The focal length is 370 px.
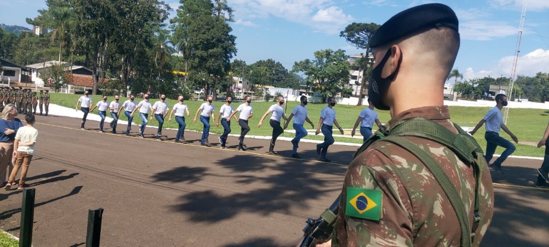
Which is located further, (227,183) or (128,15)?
(128,15)

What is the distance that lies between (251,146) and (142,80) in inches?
1764

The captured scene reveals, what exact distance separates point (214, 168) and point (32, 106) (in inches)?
829

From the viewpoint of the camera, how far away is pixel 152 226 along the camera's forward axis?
5.77m

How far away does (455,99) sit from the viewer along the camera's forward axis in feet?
247

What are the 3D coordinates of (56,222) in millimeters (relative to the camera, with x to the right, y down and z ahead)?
(-3475, 1569, 5875)

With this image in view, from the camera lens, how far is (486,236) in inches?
218

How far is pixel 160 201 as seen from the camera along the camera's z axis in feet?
22.9

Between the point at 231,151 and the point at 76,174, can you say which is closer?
the point at 76,174

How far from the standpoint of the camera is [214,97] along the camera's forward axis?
59969 millimetres

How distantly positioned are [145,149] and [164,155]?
63.4 inches

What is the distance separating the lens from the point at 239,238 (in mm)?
5410

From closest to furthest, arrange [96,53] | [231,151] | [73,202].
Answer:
[73,202]
[231,151]
[96,53]

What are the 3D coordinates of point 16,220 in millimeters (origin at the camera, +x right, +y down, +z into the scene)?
(-4179, 1570, 5977)

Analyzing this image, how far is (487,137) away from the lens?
1007 centimetres

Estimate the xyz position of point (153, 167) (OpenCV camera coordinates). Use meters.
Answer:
(-3.20, 1.16, 9.76)

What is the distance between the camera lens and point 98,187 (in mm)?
7828

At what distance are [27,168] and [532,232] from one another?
9.52m

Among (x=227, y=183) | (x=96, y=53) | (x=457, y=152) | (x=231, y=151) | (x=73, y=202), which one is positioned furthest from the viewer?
(x=96, y=53)

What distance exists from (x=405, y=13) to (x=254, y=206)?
225 inches

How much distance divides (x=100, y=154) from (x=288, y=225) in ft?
25.1

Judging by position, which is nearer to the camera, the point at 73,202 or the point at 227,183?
the point at 73,202

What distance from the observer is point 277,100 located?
507 inches
